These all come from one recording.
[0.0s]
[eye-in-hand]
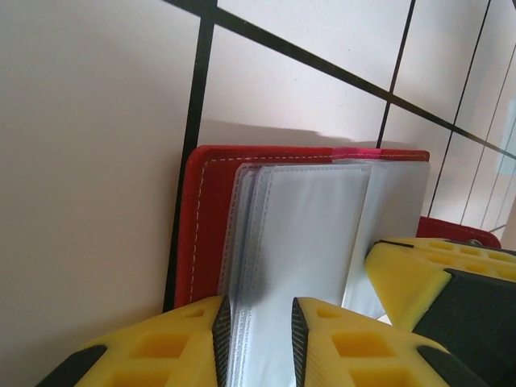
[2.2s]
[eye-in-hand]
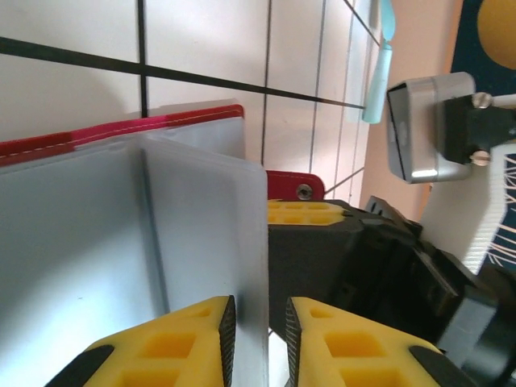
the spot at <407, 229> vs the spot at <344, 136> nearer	the spot at <407, 229>
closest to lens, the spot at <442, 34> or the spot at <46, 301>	the spot at <46, 301>
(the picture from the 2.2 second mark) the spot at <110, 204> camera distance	10.7 centimeters
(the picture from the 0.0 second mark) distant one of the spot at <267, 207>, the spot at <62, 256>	the spot at <267, 207>
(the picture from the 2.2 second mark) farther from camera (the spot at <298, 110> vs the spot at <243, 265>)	the spot at <298, 110>
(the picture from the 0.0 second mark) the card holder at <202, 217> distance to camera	8.0 centimeters
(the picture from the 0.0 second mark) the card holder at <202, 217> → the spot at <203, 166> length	1.3 centimeters
